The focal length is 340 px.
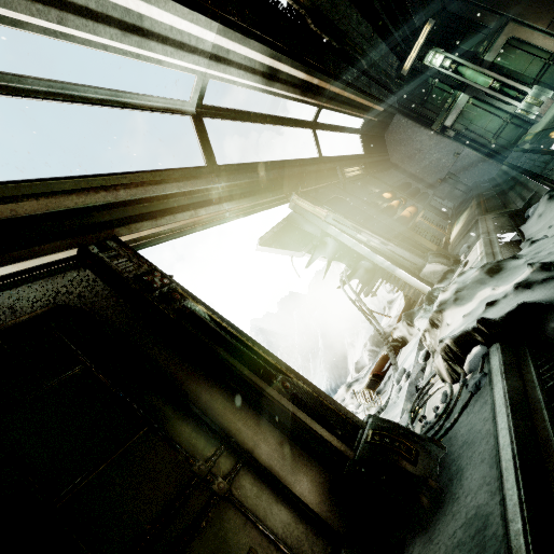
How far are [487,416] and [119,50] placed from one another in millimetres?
3688

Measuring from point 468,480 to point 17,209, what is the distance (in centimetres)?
303

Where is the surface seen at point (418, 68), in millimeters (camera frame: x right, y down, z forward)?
(4916, -7232, 11535)

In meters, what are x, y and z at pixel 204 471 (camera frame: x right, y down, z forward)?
(-0.37, 0.99, 1.82)

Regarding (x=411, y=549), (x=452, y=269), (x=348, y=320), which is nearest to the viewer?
(x=411, y=549)

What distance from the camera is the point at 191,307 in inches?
99.4

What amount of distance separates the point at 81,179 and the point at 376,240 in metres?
3.99

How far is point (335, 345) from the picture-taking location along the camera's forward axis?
1902 centimetres

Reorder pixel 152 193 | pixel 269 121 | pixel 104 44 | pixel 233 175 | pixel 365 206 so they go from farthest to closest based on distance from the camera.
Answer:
pixel 365 206, pixel 269 121, pixel 233 175, pixel 152 193, pixel 104 44

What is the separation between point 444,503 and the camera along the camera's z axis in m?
1.67

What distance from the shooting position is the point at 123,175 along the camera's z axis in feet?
9.93

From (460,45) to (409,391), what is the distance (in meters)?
12.4

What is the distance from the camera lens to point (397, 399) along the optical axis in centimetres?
351

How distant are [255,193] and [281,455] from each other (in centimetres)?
351

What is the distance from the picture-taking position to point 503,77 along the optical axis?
406 inches

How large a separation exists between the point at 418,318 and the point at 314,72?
4.39 meters

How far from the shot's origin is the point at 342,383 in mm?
17714

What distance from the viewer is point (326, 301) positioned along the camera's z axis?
21.6 meters

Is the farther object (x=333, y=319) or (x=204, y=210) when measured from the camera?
(x=333, y=319)

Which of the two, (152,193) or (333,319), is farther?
(333,319)

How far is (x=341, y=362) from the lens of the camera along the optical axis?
18409 mm

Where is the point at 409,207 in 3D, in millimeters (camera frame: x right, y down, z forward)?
(3492, -1845, 8960)

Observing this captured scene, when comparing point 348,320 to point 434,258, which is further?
point 348,320
